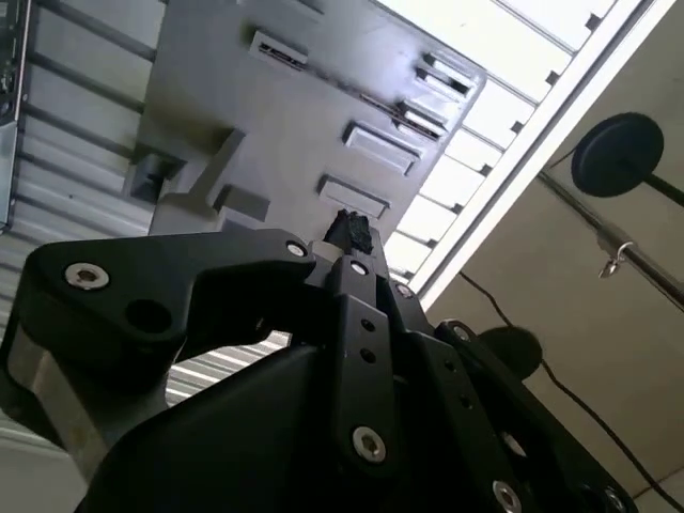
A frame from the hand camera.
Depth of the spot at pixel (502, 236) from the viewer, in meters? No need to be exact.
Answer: roughly 1.29 metres
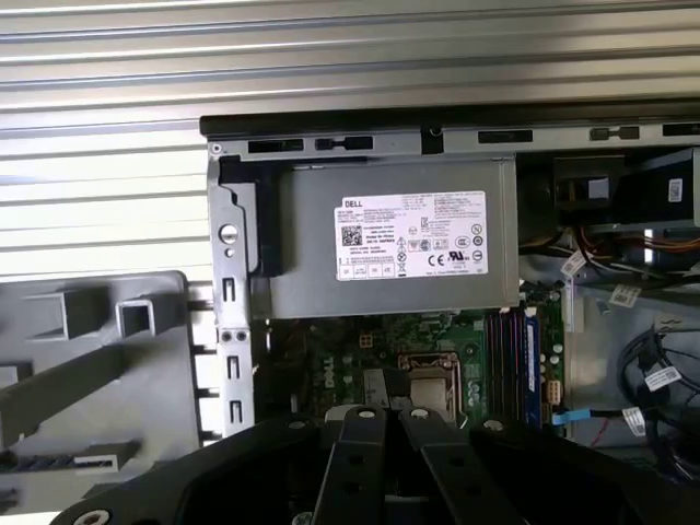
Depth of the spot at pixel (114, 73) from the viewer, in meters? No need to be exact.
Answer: roughly 0.37 metres
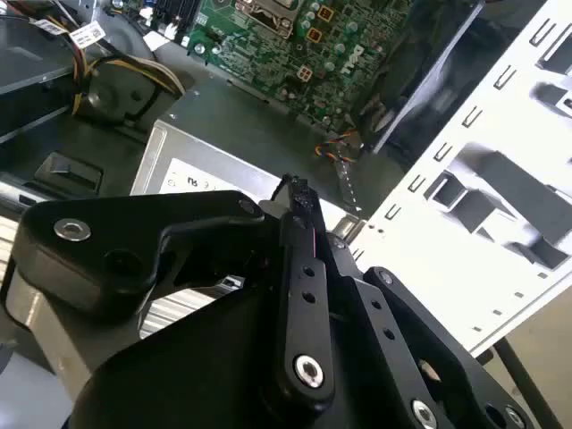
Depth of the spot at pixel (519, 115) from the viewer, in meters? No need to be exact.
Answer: roughly 0.35 metres
